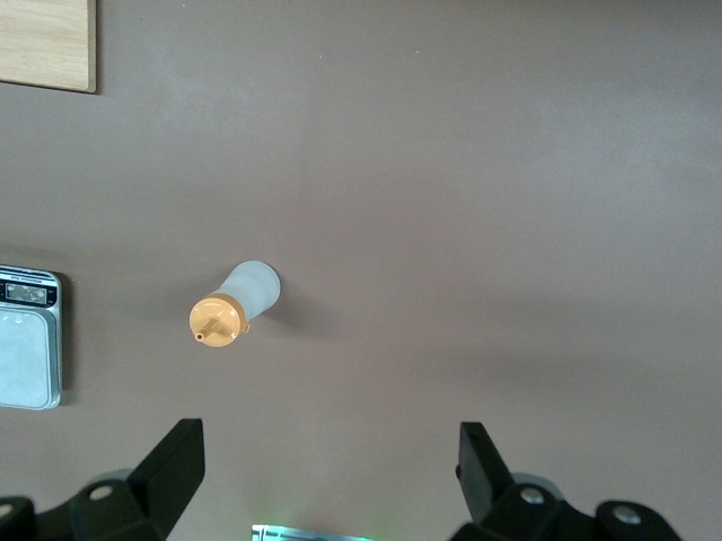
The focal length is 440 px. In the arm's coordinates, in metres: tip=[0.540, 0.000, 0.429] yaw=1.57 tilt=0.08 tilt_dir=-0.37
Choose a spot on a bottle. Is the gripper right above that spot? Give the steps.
Bottle: pixel (249, 292)
Spot straight below the gripper: (361, 256)
Offset right in the image ≈ -0.125 m
Offset up in the image ≈ -0.025 m
Image right, in the arm's axes = (cos(yaw), sin(yaw)) = (cos(1.57), sin(1.57)) = (0.001, 1.000)
Image up, in the arm's axes = (-sin(yaw), cos(yaw)) = (-1.000, 0.001)
Move = offset right * image right + offset up * image up = -0.125 * (0.001, 1.000) + (-0.025) * (-1.000, 0.001) = (0.025, -0.125) m
New position = tip + move = (0.540, 0.000) + (0.025, -0.125) = (0.565, -0.125) m
Distance to move = sqrt(0.025^2 + (-0.125)^2) = 0.127 m
Lined up (within 0.02 m)? 0.127 >= 0.02, so no
